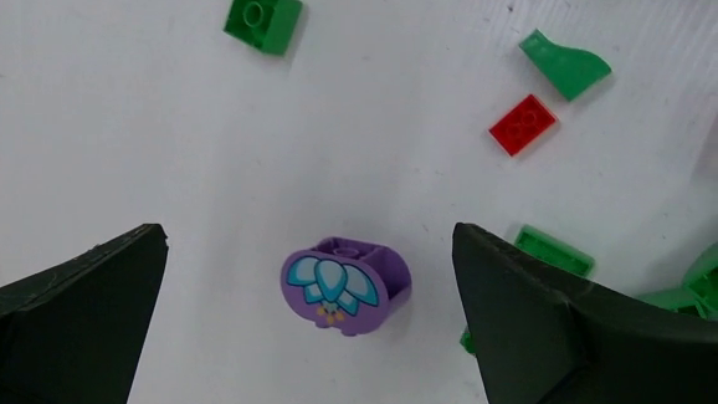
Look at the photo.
(1) To widen the gap between the green brick at [263, 15] and the small red lego at [523, 124] by moving only the small red lego at [523, 124], should it be shoved left or right in the image?
Solution: right
(2) Swinging the camera left or right would put the small red lego at [523, 124] closer to the centre of view. Which is it?
Solution: right
(3) In standard image coordinates, where y grows downward, which of the small red lego at [523, 124] or the green brick at [263, 15] has the larger y value?
Solution: the small red lego
